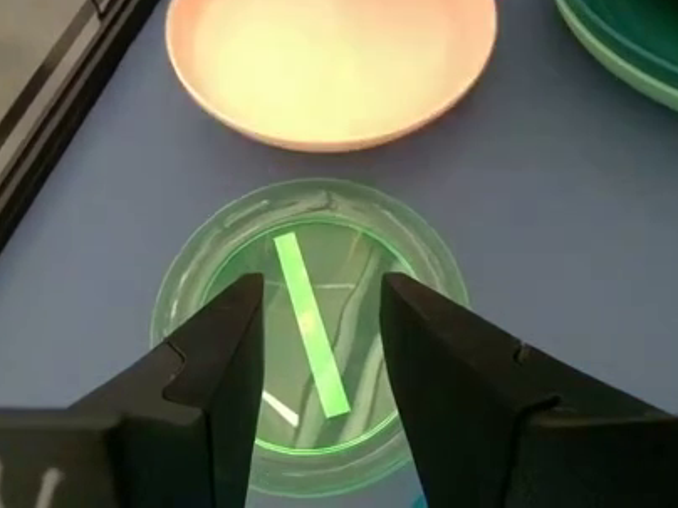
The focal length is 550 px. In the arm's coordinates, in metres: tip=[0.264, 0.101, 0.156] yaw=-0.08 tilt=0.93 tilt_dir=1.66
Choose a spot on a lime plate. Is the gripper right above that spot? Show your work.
Lime plate: pixel (309, 321)
Going straight down, the gripper lands at: (377, 440)
Offset right in the image: about -0.029 m
Offset up in the image: about 0.059 m
Image right, in the arm's axes = (cos(yaw), sin(yaw)) = (cos(-0.08), sin(-0.08)) = (0.997, -0.080)
Image up, in the arm's axes = (-sin(yaw), cos(yaw)) = (0.080, 0.997)
Move = offset right * image right + offset up * image up = -0.029 * (0.997, -0.080) + 0.059 * (0.080, 0.997) = (-0.024, 0.061) m
Target = tip + move = (0.264, 0.101) + (-0.024, 0.061) = (0.240, 0.162) m
Distance to move = sqrt((-0.024)^2 + 0.061^2) = 0.066 m
Lined up (within 0.02 m)? 0.066 >= 0.02, so no
